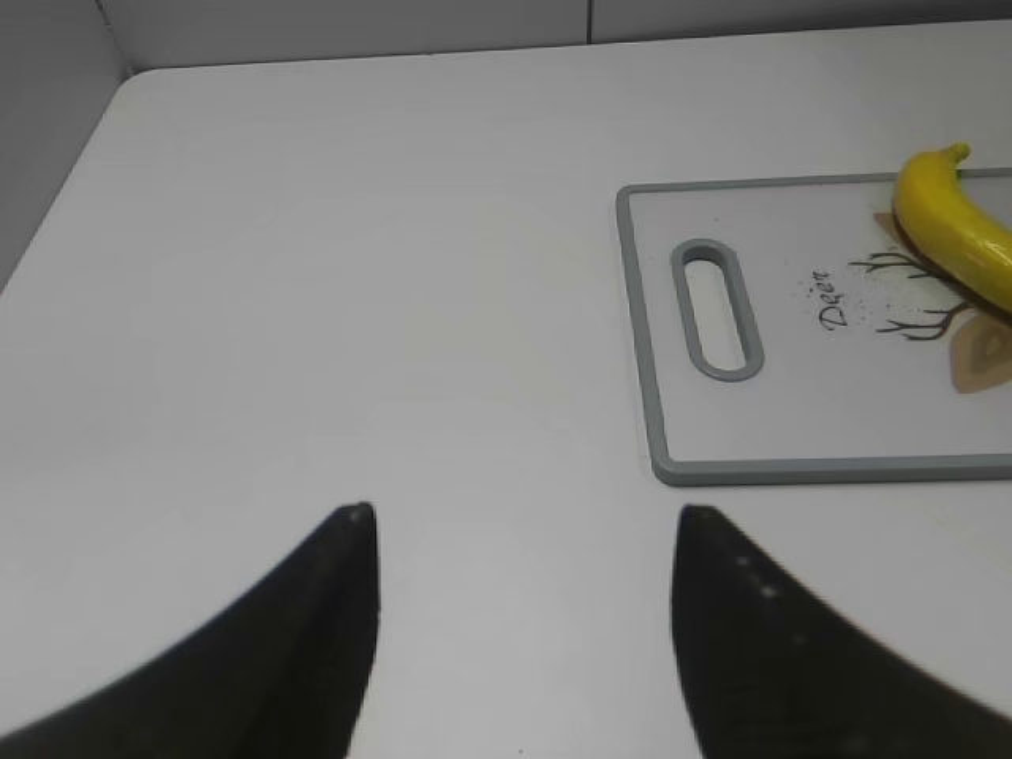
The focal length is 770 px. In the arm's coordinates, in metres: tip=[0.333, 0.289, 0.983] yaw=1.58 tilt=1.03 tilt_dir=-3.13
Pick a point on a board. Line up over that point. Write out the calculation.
Board: pixel (650, 342)
Going straight down, the gripper lands: below the picture
Offset right in the picture ≈ 0.073 m
Offset up in the picture ≈ 0.230 m
Picture right, in the arm's axes = (cos(yaw), sin(yaw)) = (cos(1.58), sin(1.58)) = (-0.009, 1.000)
Picture up, in the arm's axes = (-sin(yaw), cos(yaw)) = (-1.000, -0.009)
Move = offset right * picture right + offset up * picture up = 0.073 * (-0.009, 1.000) + 0.230 * (-1.000, -0.009) = (-0.231, 0.071) m
Goal = tip + move = (0.333, 0.289) + (-0.231, 0.071) = (0.102, 0.360) m
Distance to move = sqrt((-0.231)^2 + 0.071^2) = 0.242 m
Lined up to begin with (within 0.02 m)? 0.242 >= 0.02, so no
